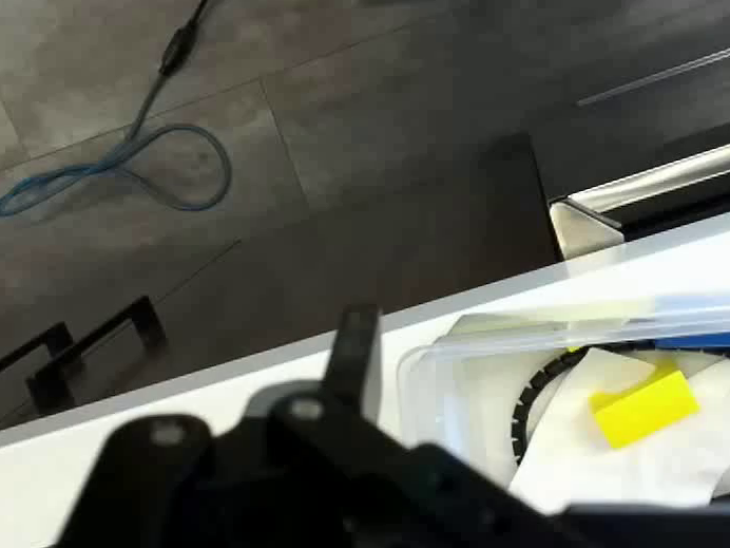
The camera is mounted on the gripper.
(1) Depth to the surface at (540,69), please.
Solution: 142.7 centimeters
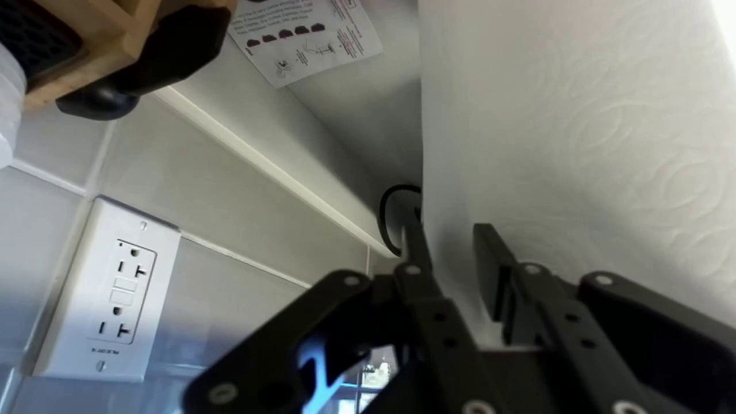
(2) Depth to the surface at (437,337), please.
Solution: 9.0 centimeters
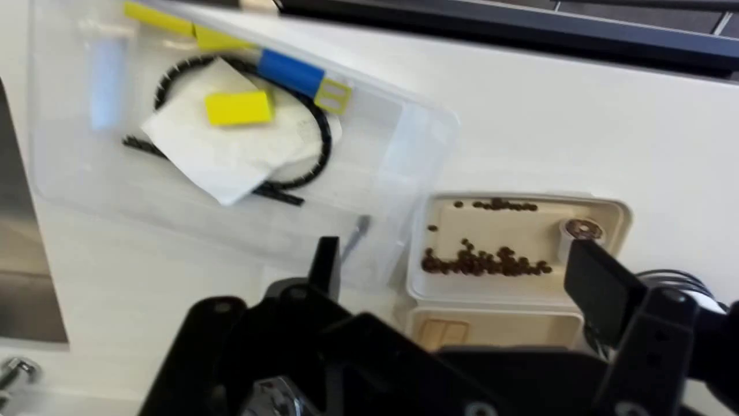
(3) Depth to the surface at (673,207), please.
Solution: 50.1 centimeters
